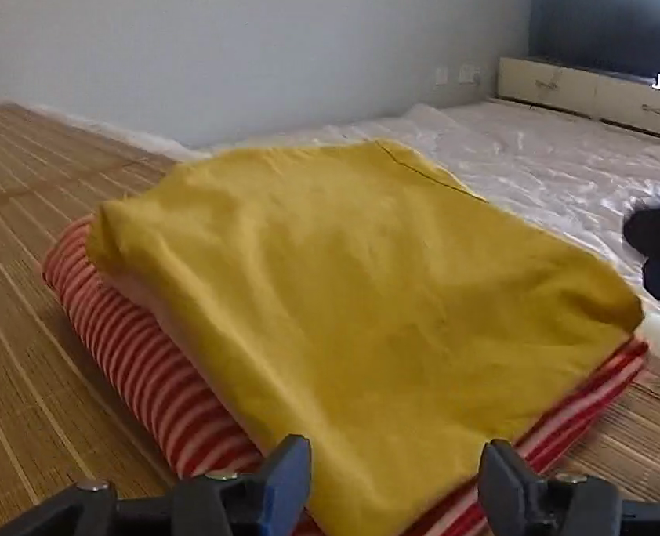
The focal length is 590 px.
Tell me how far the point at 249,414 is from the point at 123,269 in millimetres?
98

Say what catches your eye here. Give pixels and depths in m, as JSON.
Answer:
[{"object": "folded red-and-white striped cloth", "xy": [148, 355], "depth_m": 0.247}, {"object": "folded yellow garment", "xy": [368, 324], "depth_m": 0.223}]

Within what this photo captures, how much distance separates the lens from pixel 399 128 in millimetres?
2233

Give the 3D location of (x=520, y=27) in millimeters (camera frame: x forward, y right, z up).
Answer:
(2727, 943, 1265)

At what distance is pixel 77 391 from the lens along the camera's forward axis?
0.291m

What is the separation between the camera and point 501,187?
1609 mm

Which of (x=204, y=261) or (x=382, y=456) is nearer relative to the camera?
(x=382, y=456)

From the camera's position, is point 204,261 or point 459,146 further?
point 459,146

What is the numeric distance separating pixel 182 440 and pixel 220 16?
173.9cm

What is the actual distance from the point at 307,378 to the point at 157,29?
1.638 metres

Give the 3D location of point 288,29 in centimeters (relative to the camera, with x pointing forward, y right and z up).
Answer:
(188.6, -15.5, 81.9)

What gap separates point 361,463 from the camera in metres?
0.181

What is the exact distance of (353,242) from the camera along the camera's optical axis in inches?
9.74

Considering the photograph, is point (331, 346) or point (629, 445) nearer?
point (331, 346)

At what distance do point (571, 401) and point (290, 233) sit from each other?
0.139m

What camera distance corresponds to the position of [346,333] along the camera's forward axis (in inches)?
8.66

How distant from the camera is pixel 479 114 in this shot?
2.518m

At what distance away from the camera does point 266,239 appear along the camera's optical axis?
0.802 feet
